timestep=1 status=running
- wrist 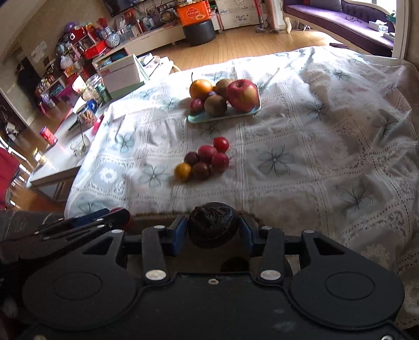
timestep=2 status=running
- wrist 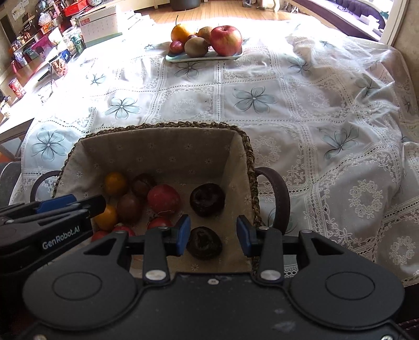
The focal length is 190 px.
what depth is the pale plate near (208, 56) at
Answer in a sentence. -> From where the picture was taken, the pale plate near (208, 56) is about 41 centimeters away.
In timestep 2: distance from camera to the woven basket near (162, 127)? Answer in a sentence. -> The camera is separated from the woven basket near (162, 127) by 22 centimeters.
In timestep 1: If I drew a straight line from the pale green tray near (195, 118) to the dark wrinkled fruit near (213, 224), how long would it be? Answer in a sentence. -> The vector from the pale green tray near (195, 118) to the dark wrinkled fruit near (213, 224) has a length of 42 centimeters.
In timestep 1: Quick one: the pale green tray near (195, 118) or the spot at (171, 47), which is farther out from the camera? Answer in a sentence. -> Comparing the pale green tray near (195, 118) and the spot at (171, 47), the more distant object is the spot at (171, 47).
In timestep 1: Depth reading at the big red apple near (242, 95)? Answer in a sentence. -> The z-distance from the camera to the big red apple near (242, 95) is 41 centimeters.
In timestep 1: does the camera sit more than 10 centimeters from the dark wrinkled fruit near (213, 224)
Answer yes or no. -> yes
